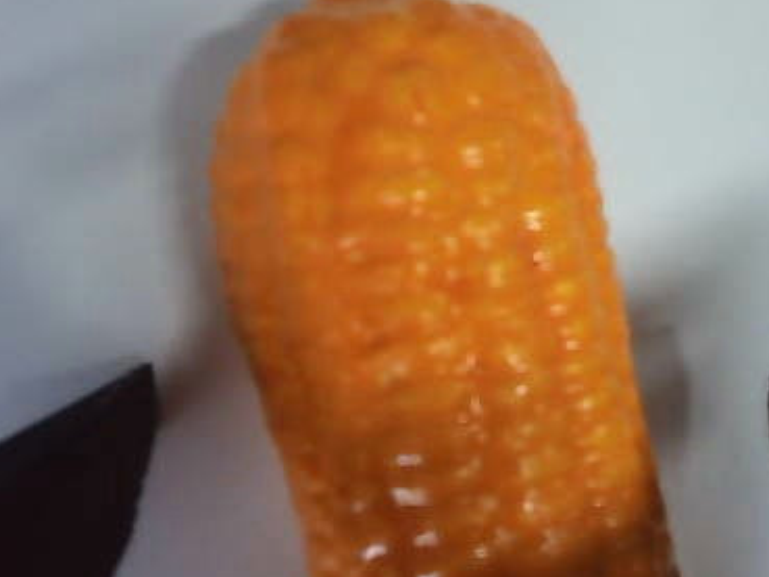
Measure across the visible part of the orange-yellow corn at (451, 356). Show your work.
Actual span: about 4.6 cm
Endpoints: (261, 398), (625, 318)
Apparent span = sqrt((625 - 261)^2 + (398 - 318)^2) = 373 px
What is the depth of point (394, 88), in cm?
10.7
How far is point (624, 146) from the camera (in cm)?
16.4
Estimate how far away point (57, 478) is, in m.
0.105
